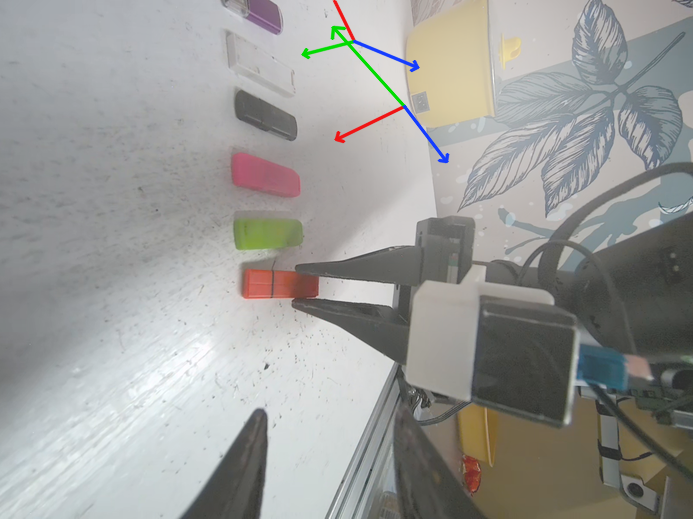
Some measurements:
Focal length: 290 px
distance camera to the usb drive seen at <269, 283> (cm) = 18.0
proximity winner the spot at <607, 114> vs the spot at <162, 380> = spot at <162, 380>
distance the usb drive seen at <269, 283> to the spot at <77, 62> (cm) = 12.7
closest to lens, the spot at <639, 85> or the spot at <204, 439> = spot at <204, 439>
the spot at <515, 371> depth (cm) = 9.0
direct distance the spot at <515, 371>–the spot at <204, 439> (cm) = 15.2
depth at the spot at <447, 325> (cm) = 9.6
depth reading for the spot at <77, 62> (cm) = 10.7
